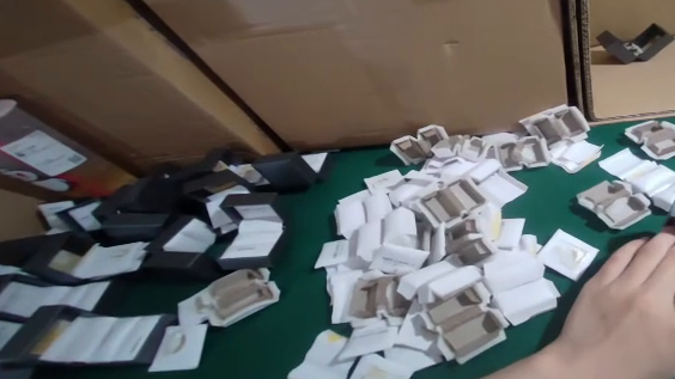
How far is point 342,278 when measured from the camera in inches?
14.63

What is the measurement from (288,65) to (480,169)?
0.241 metres

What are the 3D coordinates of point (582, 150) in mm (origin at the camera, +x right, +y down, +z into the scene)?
(247, -49, 337)

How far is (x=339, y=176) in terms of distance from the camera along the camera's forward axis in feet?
1.587

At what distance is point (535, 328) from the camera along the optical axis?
0.265 metres

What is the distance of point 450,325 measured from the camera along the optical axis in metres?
0.275

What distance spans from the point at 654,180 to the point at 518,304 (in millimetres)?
190

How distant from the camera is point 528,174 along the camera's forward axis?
35.3 centimetres

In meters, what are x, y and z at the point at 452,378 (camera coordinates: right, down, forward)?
(0.082, 0.179, 0.283)

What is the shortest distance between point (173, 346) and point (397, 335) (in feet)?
0.663

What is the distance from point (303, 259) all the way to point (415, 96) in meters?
0.244

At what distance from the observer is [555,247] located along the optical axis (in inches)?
11.21

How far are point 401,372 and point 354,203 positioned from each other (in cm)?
20.0

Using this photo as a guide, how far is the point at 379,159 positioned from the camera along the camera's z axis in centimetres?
47.7

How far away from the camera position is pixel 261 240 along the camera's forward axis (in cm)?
43.5

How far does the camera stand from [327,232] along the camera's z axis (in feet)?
1.423

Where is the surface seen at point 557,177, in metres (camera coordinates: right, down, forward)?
(0.212, -0.011, 0.336)
